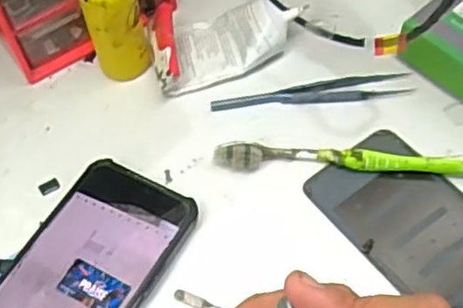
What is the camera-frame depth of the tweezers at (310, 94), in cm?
43.6
